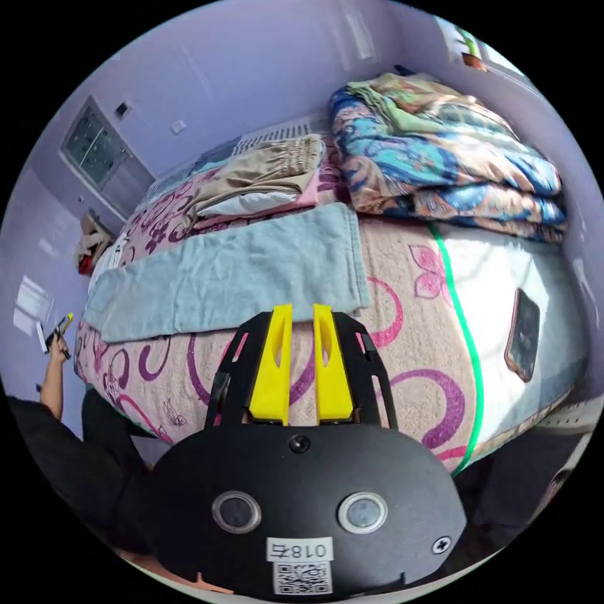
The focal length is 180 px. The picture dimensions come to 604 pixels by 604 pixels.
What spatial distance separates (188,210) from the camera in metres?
0.413

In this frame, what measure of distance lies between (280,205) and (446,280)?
37.4 centimetres

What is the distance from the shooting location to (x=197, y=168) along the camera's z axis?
82.3 centimetres

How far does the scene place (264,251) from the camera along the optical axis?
1.144ft

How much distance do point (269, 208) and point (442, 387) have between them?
18.44 inches

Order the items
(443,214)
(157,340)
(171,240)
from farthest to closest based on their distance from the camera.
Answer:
(171,240)
(157,340)
(443,214)

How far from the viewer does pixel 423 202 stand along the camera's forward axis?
9.79 inches

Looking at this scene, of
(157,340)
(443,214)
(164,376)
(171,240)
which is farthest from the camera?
(171,240)

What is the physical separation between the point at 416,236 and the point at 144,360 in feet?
2.166

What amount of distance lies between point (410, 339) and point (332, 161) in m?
0.537

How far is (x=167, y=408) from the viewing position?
0.259 metres

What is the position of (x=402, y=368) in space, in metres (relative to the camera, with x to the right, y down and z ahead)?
(0.139, 0.091, 0.213)

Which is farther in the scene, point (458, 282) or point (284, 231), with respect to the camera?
point (284, 231)

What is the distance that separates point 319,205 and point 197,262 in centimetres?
32.4

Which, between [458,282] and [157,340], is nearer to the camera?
[458,282]

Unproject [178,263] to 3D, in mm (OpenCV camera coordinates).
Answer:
(-332, -106, 406)

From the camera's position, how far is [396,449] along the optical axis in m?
0.039

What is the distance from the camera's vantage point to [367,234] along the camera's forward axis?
1.045 feet

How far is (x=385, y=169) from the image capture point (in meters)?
0.246

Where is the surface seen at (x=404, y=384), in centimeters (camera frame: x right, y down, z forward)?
(13.8, 11.0, 20.2)

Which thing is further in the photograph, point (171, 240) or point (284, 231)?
point (171, 240)

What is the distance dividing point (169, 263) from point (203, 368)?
336mm

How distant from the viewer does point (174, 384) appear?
0.273m
